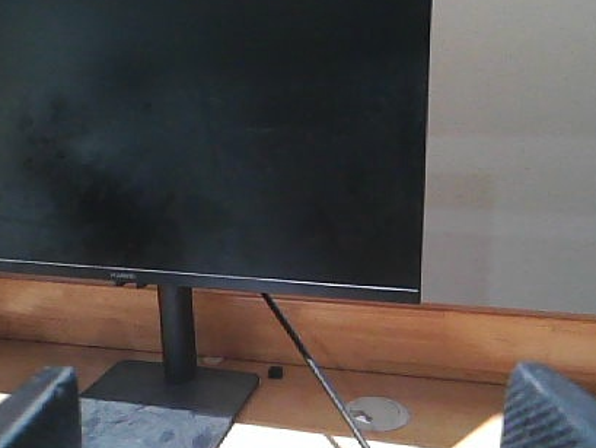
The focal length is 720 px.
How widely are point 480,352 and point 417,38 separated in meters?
0.378

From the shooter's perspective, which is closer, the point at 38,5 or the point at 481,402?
the point at 38,5

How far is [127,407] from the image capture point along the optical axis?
73.1 cm

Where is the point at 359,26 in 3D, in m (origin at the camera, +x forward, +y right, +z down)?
(0.560, 0.048, -0.153)

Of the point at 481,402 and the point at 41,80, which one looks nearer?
the point at 41,80

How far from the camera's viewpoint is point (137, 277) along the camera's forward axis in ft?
2.158

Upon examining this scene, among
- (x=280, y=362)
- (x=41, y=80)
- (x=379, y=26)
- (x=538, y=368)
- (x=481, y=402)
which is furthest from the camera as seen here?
(x=280, y=362)

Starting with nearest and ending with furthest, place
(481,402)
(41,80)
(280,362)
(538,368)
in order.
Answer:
(538,368) → (41,80) → (481,402) → (280,362)

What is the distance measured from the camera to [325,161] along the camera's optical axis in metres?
0.588

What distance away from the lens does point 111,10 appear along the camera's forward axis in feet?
1.999

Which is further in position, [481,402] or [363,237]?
[481,402]

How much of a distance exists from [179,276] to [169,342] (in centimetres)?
15.3

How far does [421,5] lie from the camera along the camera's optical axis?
54.6 cm

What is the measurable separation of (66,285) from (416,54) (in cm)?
54.2

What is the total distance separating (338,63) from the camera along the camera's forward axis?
569mm

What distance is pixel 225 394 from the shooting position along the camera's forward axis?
754 mm

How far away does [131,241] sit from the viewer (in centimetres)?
65.0

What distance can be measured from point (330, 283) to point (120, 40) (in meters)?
0.274

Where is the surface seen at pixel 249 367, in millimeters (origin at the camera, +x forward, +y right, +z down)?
(828, -56, 166)

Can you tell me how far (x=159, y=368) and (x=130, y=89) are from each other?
1.129 feet

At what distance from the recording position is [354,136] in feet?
1.894

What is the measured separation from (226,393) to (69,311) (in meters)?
0.259

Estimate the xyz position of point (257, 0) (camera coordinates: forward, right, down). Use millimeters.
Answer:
(576, -32, -178)
